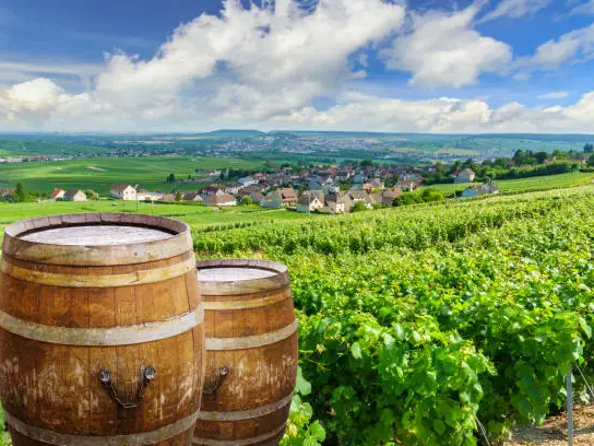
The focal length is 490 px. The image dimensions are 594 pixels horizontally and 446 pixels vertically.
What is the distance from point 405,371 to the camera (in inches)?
164

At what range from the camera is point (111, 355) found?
2.33m

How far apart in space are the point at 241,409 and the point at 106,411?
3.83 ft

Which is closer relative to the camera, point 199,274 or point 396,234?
point 199,274

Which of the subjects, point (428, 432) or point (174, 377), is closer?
point (174, 377)

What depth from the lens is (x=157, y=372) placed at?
2.43 meters

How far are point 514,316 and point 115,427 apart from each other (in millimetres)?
4030

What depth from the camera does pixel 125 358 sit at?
2.36 metres

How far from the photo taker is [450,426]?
164 inches

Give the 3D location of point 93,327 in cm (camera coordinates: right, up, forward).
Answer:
(-96, -49, 232)

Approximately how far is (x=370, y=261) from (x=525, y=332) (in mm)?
14836

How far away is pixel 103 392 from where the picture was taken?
234cm

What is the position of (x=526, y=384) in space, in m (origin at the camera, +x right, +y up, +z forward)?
(2.13, -1.49, 4.63)

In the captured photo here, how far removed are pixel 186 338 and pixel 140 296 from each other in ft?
1.14

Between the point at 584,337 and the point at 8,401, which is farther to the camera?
the point at 584,337

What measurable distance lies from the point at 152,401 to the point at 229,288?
99 centimetres

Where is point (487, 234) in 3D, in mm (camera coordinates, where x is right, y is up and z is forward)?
(8462, -513, 22163)

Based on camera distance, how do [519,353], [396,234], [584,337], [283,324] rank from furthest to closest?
1. [396,234]
2. [584,337]
3. [519,353]
4. [283,324]

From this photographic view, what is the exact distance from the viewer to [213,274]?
3692mm

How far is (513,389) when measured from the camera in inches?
197

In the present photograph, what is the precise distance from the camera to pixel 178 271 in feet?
8.33

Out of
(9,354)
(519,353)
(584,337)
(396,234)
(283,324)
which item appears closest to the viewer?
(9,354)

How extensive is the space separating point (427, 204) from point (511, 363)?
2054 inches
